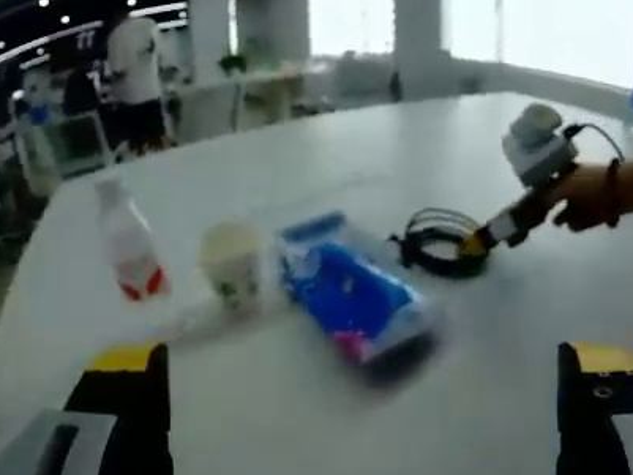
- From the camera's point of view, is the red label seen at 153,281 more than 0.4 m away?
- no
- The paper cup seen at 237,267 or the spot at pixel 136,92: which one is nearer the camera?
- the paper cup seen at 237,267
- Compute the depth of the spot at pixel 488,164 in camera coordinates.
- roughly 0.646 m
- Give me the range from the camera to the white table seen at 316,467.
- roughly 0.198 m
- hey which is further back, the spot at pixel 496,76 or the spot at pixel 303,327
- the spot at pixel 496,76
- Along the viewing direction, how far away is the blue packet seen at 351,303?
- roughly 0.294 m
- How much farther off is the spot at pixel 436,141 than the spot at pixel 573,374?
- roughly 0.733 m
